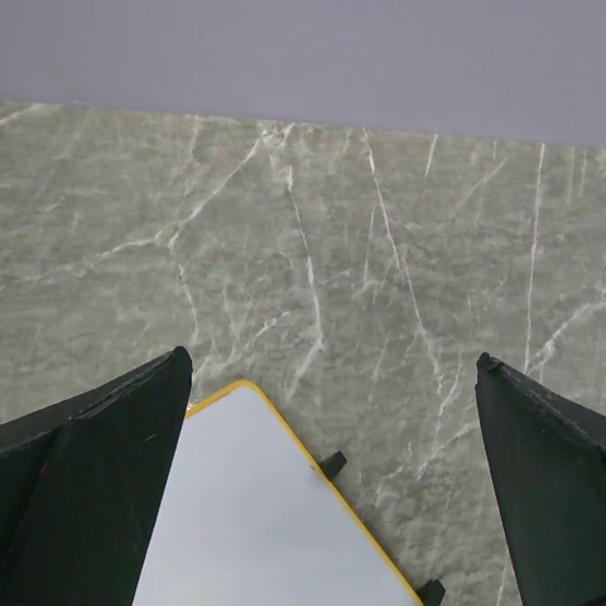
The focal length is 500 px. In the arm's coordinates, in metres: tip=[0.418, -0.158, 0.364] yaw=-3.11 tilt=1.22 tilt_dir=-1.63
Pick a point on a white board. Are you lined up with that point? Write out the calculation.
White board: at (254, 530)
Spot straight below the gripper: (262, 437)
Gap right in the picture: about -0.001 m
Gap up in the picture: about -0.077 m
Picture right, in the arm's axes = (cos(yaw), sin(yaw)) = (cos(-3.11), sin(-3.11)) = (-1.000, -0.032)
Picture up, in the arm's axes = (-sin(yaw), cos(yaw)) = (0.032, -1.000)
Move = gap right * picture right + gap up * picture up = -0.001 * (-1.000, -0.032) + (-0.077) * (0.032, -1.000) = (-0.001, 0.077) m
Goal = tip + move = (0.418, -0.158) + (-0.001, 0.077) = (0.417, -0.081) m
Length of the move = sqrt((-0.001)^2 + 0.077^2) = 0.077 m
Lined up (within 0.02 m)? 0.077 >= 0.02, so no
